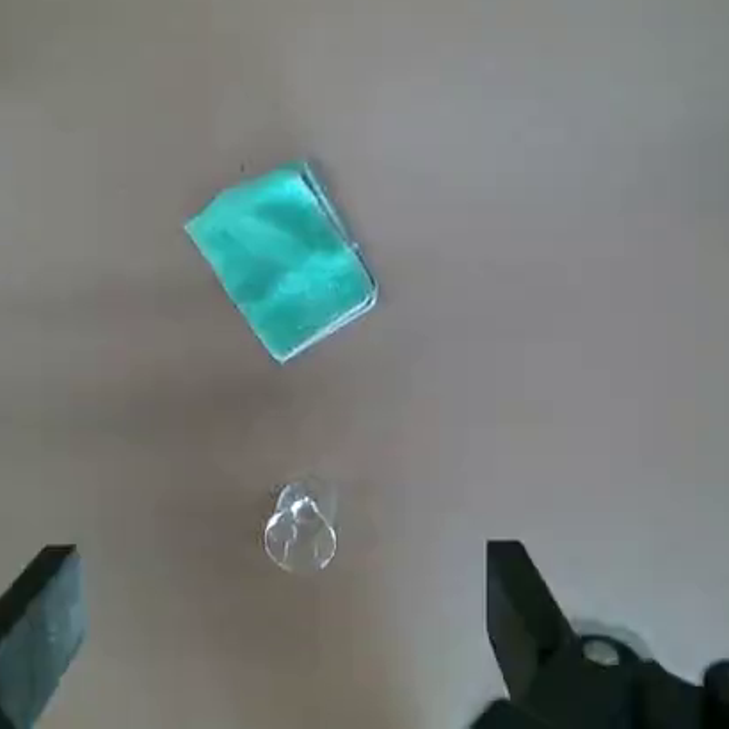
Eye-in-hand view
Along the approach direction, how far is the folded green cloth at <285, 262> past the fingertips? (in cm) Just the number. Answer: 43.9
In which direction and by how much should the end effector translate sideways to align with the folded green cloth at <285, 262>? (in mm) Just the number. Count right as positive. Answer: -29
